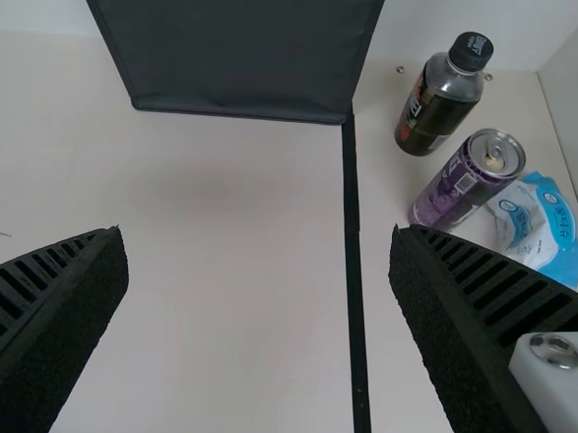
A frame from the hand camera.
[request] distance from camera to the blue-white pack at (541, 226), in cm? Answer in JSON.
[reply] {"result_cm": 42.4}
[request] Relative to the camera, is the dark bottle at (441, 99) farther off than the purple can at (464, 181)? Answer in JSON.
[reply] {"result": true}
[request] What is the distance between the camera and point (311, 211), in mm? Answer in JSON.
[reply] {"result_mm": 481}
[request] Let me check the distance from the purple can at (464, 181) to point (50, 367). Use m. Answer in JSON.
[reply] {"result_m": 0.368}
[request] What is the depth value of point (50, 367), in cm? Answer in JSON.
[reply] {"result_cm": 7.5}
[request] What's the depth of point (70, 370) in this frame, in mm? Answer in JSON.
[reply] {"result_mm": 83}
